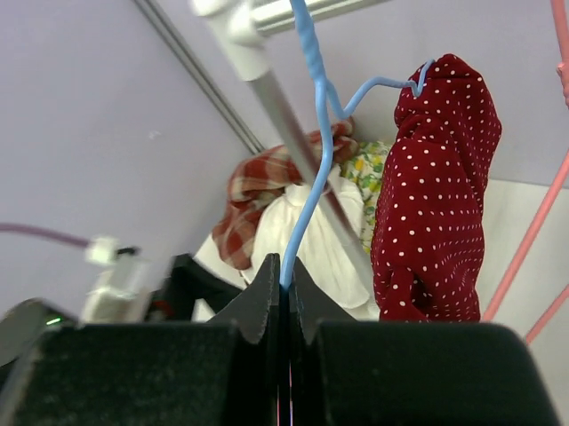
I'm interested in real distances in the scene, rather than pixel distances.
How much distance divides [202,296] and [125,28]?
2.109ft

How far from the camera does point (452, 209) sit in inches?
8.66

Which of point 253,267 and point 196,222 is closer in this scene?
point 253,267

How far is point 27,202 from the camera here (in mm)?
654

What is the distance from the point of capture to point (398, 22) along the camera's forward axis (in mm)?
491

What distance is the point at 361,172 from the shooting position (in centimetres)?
62.1

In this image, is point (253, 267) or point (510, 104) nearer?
point (510, 104)

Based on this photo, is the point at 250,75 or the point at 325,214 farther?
the point at 325,214

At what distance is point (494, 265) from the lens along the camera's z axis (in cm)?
57.5

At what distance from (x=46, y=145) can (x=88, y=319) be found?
21.74 inches

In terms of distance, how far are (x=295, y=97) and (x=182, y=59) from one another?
0.293 metres

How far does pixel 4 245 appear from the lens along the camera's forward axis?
64.2 centimetres

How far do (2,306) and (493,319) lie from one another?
87.5 cm

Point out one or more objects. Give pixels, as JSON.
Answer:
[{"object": "hanger", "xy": [325, 133]}]

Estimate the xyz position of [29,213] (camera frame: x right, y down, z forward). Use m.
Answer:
(-0.496, -0.007, 0.660)

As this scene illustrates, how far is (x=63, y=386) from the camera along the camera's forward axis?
3.0cm

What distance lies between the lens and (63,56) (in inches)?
25.42

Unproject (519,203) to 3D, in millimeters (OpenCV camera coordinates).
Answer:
(412, -23, 612)
